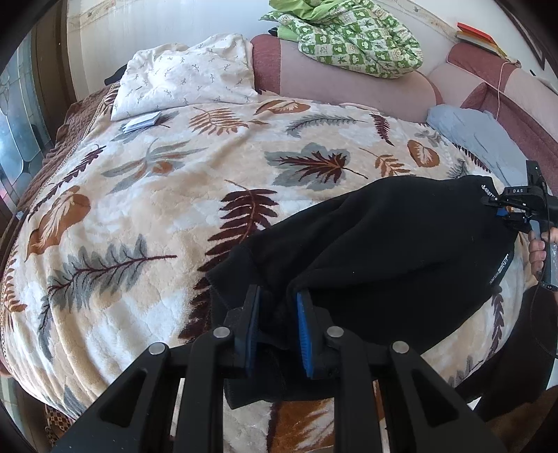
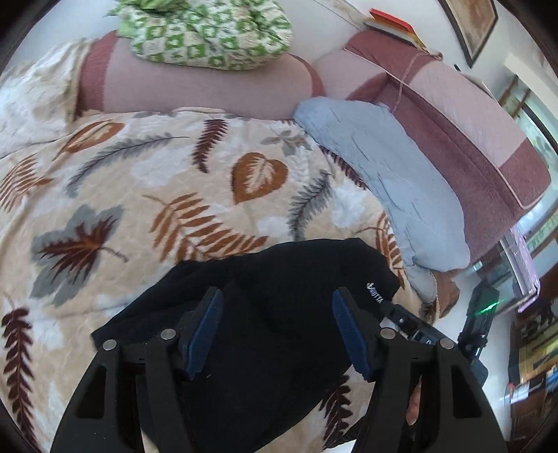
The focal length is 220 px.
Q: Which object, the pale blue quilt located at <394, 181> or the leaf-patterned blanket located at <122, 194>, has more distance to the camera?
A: The pale blue quilt.
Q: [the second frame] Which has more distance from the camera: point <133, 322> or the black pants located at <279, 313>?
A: That's the black pants located at <279, 313>.
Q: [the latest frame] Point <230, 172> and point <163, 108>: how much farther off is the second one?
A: It's 2.4 in deeper.
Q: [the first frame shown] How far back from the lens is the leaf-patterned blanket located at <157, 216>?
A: About 7.4 in from the camera.
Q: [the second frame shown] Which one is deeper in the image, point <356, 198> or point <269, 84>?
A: My answer is point <269, 84>.
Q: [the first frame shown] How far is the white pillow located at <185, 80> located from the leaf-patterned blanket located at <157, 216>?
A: Roughly 16.5 in in a straight line.
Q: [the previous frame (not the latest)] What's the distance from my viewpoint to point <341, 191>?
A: Roughly 10.3 in.
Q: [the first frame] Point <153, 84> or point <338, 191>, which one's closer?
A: The closer one is point <338, 191>.
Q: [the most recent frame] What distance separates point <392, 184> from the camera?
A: 16.2 in.
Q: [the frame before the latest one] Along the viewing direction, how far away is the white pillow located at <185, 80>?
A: It's about 15.1 in away.
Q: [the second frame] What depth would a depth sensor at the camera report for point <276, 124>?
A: 22.7 in, roughly.
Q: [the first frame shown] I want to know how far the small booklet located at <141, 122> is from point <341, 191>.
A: About 17.0 in apart.
